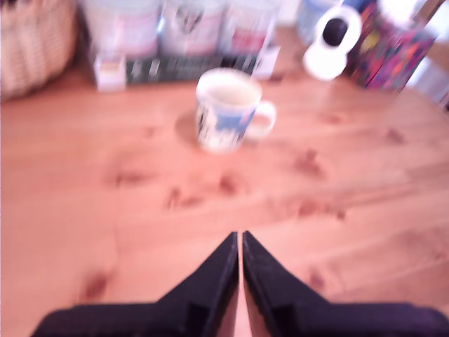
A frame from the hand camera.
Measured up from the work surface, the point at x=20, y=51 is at 6.9 centimetres.
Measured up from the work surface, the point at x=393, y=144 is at 0.0 centimetres.
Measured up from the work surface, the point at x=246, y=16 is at 10.5 centimetres.
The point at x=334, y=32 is 7.8 centimetres above the work surface.
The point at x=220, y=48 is 4.9 centimetres above the work surface.
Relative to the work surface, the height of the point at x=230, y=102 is 3.7 centimetres.
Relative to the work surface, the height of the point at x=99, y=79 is 1.7 centimetres.
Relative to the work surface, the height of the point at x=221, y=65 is 2.8 centimetres.
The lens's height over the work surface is 31.3 centimetres.
